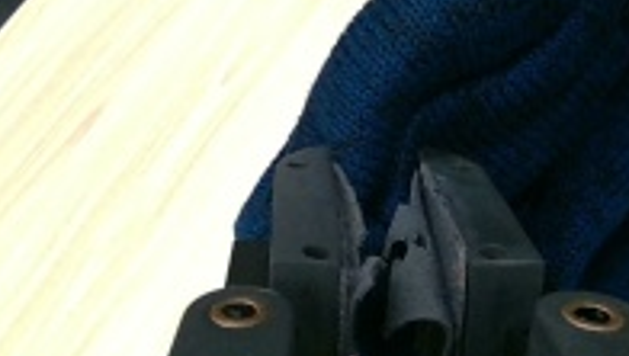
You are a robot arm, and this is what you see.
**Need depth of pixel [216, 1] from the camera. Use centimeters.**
34.8

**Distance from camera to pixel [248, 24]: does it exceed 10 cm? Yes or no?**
yes

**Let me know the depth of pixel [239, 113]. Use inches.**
12.0

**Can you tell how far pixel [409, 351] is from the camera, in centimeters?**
8.8

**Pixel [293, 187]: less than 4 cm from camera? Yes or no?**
no

